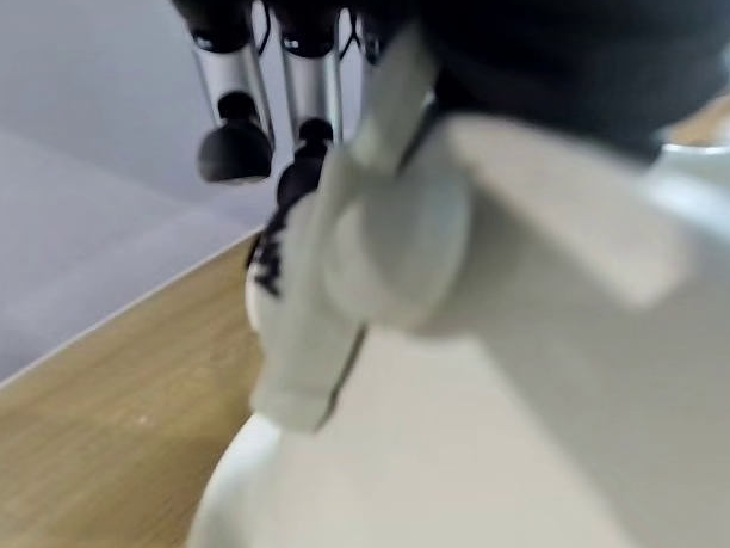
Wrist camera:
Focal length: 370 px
Depth to the spot at <558, 313>, please. Answer in centimeters.

7.0 cm

The spot at <421, 234> — depth? Answer in centimeters.

6.3 cm

From the camera's point of view, is the spot at <546, 529> more than 10 cm away?

no

distance camera the spot at <637, 349>
Answer in centimeters.

6.7 cm

Depth reading at the spot at <554, 399>? Answer in centimeters.

7.0 cm

What depth does the camera see the spot at <691, 232> at? Answer in centimeters.

6.5 cm

